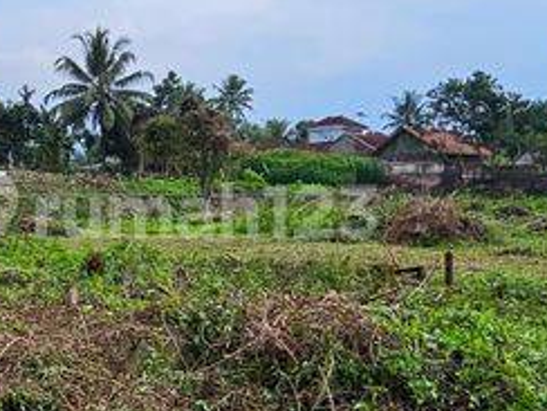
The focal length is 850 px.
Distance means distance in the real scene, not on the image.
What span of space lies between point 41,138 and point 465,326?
107 ft

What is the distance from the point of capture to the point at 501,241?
16984 millimetres

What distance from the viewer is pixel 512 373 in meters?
5.19

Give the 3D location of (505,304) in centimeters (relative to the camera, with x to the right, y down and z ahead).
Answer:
(214, 93, 834)

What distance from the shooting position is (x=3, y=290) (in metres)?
7.80

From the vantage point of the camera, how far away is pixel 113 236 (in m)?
15.0

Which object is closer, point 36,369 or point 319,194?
point 36,369

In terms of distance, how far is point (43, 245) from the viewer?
11.6 meters

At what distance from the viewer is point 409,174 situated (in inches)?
1448

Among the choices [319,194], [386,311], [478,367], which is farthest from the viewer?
[319,194]

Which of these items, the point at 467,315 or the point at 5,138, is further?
the point at 5,138

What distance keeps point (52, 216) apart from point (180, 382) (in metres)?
13.0

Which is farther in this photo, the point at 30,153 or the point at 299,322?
the point at 30,153

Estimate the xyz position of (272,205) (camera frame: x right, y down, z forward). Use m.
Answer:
(-0.09, 0.01, 21.52)

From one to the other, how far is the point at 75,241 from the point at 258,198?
10929 mm

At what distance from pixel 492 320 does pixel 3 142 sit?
108ft

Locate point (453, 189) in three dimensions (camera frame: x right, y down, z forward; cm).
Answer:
(592, -51, 2950)

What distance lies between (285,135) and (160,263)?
52.5 meters

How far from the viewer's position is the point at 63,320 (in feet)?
20.4

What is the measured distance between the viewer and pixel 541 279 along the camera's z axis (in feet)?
32.2

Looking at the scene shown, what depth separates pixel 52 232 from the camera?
48.2 feet

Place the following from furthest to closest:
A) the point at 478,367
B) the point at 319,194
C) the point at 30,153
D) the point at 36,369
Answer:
1. the point at 30,153
2. the point at 319,194
3. the point at 478,367
4. the point at 36,369

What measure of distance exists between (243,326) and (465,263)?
810 centimetres
